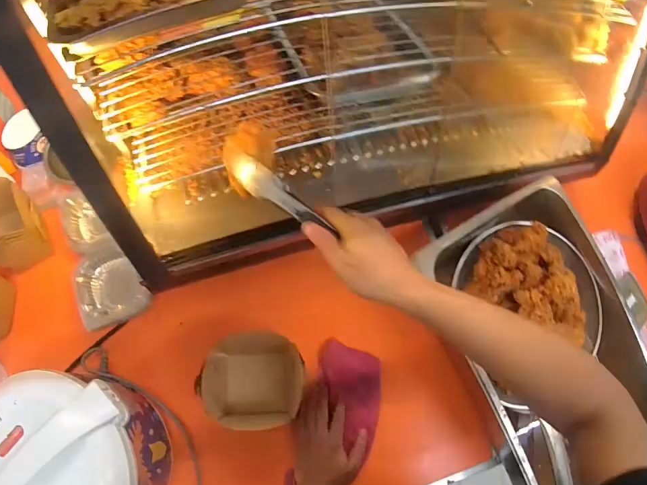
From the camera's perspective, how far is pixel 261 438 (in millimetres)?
594

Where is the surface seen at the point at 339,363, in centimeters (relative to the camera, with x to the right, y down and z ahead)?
(2.7, 18.6, 62.6)

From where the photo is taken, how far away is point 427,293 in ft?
1.18

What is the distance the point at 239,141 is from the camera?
47.7 cm

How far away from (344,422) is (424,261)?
0.27m

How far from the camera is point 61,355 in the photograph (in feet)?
2.07

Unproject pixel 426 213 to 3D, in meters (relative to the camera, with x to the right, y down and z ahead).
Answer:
(0.185, -0.054, 0.724)

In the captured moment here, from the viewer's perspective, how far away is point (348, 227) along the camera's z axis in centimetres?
42.6

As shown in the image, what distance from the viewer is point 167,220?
0.57 meters

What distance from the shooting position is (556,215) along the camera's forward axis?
0.64 m

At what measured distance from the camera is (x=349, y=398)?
60.0 centimetres

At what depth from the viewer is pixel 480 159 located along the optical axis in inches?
25.06

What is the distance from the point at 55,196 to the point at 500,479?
3.224ft

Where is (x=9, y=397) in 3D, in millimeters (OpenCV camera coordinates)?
(-378, 182, 369)
